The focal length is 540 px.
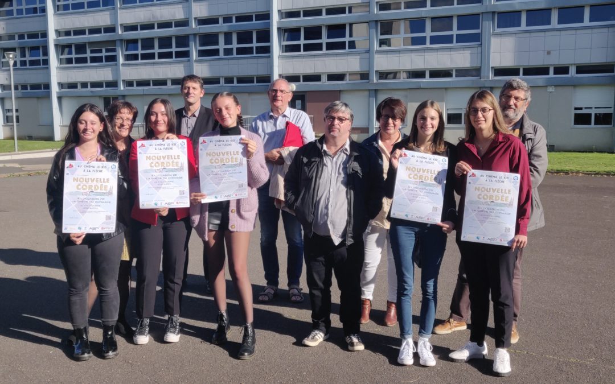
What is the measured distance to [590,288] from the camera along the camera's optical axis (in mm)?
5781

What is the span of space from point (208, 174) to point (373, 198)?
53.4 inches

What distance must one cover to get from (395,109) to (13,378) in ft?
11.9

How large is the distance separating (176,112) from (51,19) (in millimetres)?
39839

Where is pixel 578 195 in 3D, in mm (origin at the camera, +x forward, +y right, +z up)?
(12141, 6087, -77)

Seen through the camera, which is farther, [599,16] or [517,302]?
[599,16]

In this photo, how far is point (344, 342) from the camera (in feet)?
15.1

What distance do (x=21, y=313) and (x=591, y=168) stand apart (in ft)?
55.5

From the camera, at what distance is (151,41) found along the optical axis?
37.7 meters

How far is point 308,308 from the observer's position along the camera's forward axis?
549 cm

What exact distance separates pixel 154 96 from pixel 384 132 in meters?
35.8

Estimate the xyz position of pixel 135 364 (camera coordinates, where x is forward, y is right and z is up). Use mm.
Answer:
(4184, -1327, -1334)

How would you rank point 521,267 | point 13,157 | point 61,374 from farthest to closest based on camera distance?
point 13,157 > point 521,267 > point 61,374

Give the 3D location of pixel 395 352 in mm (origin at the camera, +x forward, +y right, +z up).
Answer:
(4402, 716, -1306)

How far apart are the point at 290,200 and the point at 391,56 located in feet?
94.1

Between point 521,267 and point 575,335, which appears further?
point 521,267

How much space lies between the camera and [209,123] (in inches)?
214

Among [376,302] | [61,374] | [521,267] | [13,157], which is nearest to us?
[61,374]

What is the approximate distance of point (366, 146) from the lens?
4.81 meters

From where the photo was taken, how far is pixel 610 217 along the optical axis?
9.61 m

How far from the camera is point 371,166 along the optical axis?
4.41m

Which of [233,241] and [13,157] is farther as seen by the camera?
[13,157]

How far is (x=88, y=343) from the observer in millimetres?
4332
